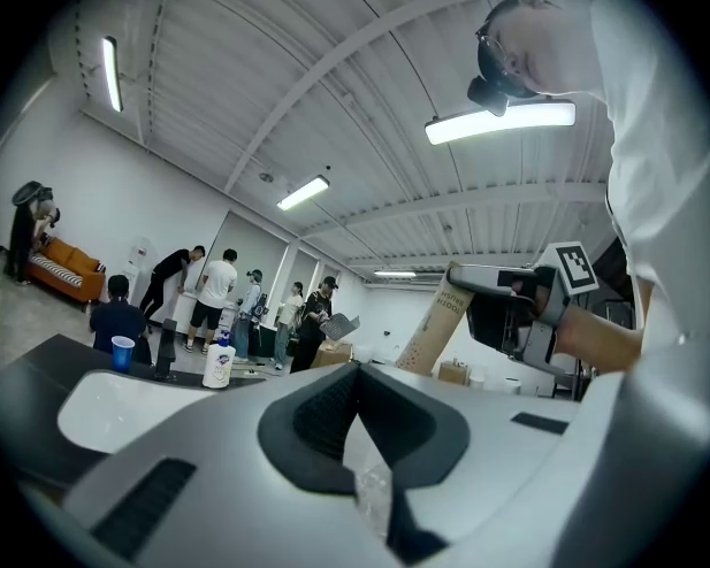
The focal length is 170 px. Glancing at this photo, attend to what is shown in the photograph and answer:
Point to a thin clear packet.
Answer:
(368, 489)

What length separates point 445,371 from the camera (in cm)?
337.0

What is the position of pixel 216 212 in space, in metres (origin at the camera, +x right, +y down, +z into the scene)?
(-2.684, -1.389, 2.704)

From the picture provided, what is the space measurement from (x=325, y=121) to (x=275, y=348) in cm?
336.2

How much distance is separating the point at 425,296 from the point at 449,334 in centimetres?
484.4

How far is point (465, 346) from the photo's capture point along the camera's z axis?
370.0cm

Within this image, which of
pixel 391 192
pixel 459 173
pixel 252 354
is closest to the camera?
pixel 459 173

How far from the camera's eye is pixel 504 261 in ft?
8.833

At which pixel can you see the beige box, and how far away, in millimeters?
(441, 322), 186 millimeters

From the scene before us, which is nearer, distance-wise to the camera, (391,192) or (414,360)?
(414,360)

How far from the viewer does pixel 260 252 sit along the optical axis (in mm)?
3544

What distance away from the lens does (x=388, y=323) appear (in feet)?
16.723

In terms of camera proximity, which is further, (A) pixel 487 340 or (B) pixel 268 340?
(B) pixel 268 340

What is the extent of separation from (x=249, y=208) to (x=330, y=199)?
1.943 meters

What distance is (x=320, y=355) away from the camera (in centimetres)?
303.3

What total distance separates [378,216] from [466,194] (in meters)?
1.314

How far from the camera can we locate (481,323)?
7.77 inches

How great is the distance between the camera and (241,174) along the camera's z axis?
236.4cm

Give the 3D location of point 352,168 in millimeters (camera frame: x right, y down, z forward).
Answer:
(-30, -1482, 1975)
